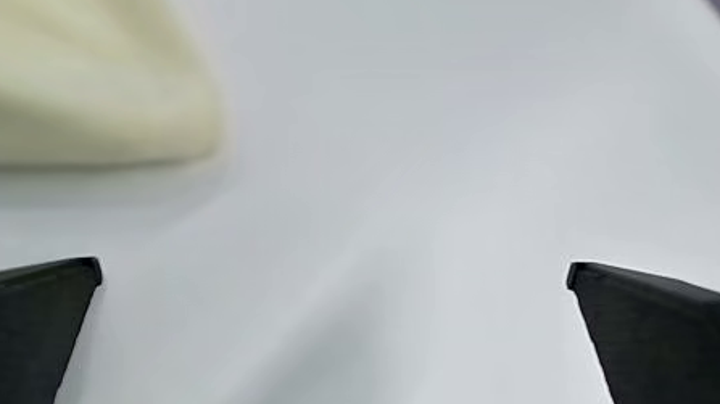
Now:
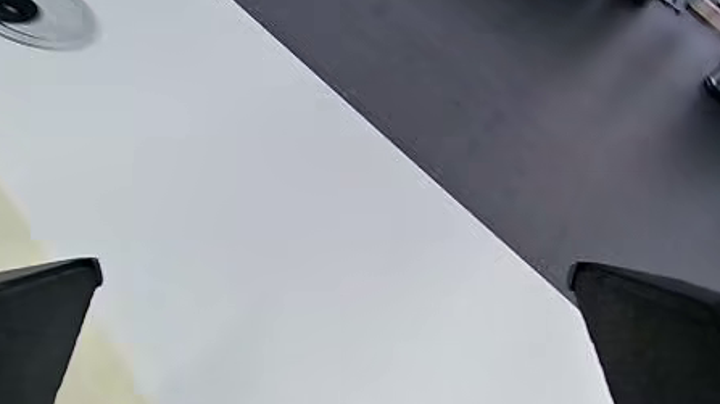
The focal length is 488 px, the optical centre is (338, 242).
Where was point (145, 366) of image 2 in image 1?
[184, 3]
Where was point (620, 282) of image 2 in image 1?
on the gripper
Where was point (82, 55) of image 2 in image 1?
out of view
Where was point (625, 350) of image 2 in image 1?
on the gripper
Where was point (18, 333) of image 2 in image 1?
on the gripper
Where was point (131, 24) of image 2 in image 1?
out of view
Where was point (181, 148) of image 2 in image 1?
out of view
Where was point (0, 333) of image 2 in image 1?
on the gripper
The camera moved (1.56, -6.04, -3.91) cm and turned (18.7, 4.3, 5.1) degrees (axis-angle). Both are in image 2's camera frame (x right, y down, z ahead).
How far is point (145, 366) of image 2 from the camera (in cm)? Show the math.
Match in image 1: (184, 3)
Lens distortion: small
Corrected for the turn = (184, 3) rotated by (-18.7, -4.3, -5.1) degrees = (146, 190)
Disparity in y = 190 - 366 = -176 px
Pixels from centre = 190 - 242 = -52 px
Depth = (focal length · move down - pixels from centre · move ahead) / disparity = (488 · (-6.04) - (-52) · (-3.91)) / (-176) = (-2947.52 - 203.32) / (-176) = -3150.84 / (-176) = 17.9 cm
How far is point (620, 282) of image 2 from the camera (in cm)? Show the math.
Match in image 1: it moves with the camera, so can't triangulate
Depth by eye ≈ 8.4 cm
